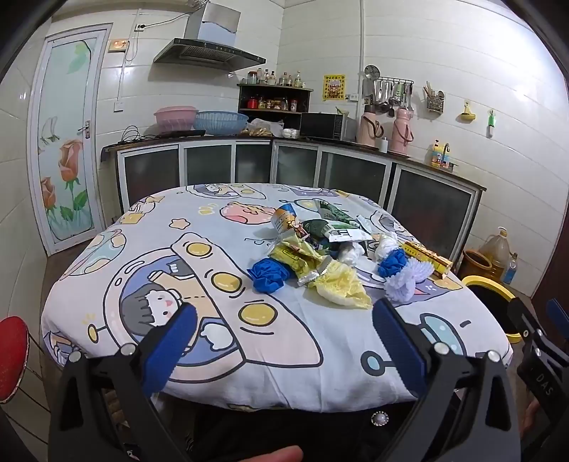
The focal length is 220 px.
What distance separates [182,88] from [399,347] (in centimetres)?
231.9

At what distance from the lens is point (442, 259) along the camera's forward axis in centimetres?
37.8

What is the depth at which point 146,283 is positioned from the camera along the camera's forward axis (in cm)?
27.8

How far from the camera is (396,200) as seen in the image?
4.579 ft

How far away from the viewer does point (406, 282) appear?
1.006 ft

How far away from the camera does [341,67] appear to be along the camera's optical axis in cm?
168.9

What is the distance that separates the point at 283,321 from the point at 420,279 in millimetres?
270

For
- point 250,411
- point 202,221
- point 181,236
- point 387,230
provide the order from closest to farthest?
point 250,411, point 181,236, point 202,221, point 387,230

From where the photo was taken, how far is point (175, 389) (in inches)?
6.60

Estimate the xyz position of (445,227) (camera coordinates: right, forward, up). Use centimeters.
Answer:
(109.8, 120.2, 10.0)

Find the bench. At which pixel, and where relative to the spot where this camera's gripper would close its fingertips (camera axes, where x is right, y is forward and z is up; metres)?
(178, 227), offset (-0.238, 0.319, 0.067)

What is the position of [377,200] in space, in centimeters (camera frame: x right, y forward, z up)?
(67.3, 147.4, 30.3)

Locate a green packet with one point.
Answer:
(320, 227)

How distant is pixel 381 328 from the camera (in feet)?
0.32

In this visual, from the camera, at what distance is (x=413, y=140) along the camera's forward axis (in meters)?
1.56

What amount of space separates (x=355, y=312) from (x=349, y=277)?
0.06 metres

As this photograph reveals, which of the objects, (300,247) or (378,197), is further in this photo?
(378,197)

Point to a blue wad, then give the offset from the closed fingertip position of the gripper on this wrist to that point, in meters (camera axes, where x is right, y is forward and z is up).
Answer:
(269,275), offset (-0.022, 0.173, -0.013)

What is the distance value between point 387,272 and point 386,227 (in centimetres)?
27.2

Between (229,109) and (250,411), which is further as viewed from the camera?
(229,109)
